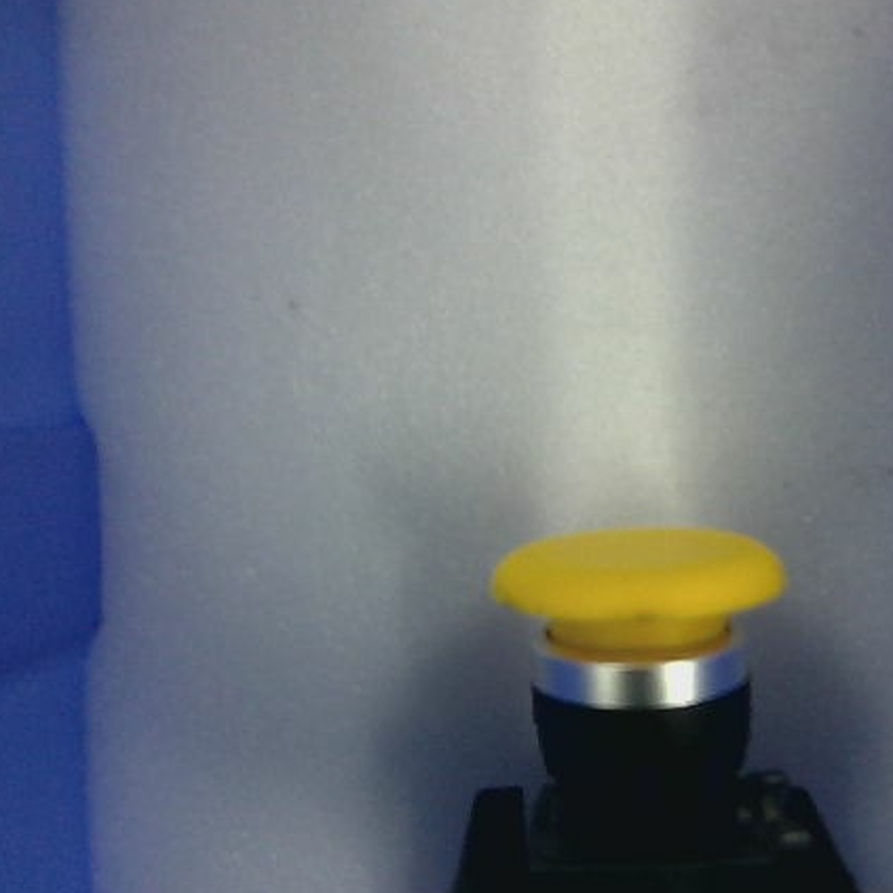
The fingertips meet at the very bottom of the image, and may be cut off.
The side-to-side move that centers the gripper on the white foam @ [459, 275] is 2.9 cm to the left.
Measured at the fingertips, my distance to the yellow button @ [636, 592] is 5.3 cm.
